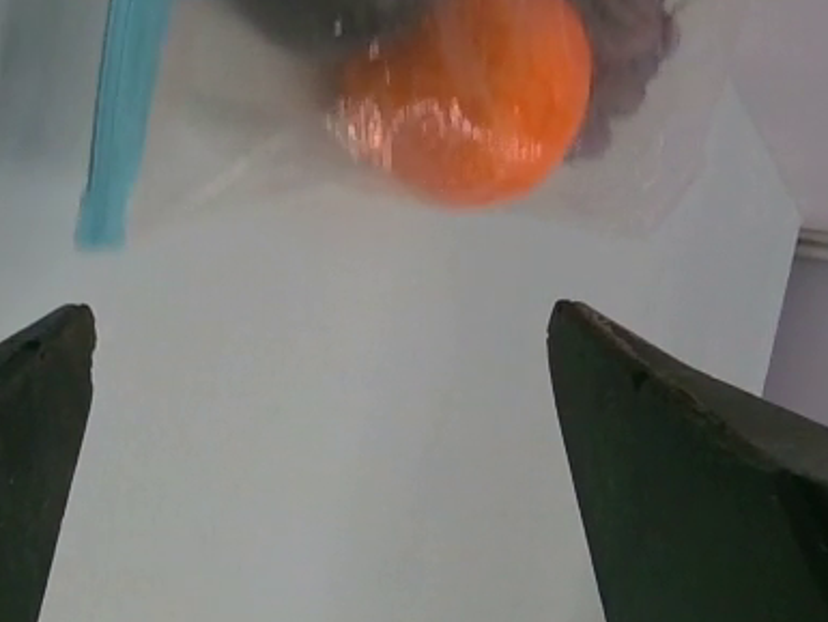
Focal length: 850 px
Is the orange ball at (467, 108) over to the right of my hand?
[1] No
[2] Yes
Answer:
2
From the camera's view, is the teal zip strip at (130, 54) to the right of my hand?
[1] Yes
[2] No
Answer:
2
Is 0.12 m of forward travel too little to carry the fingertips to the point where they line up with the teal zip strip at (130, 54)?
[1] No
[2] Yes
Answer:
1
moving the gripper 0.22 m forward: do the fingertips end up short of the orange ball at (467, 108)?
[1] No
[2] Yes
Answer:
1
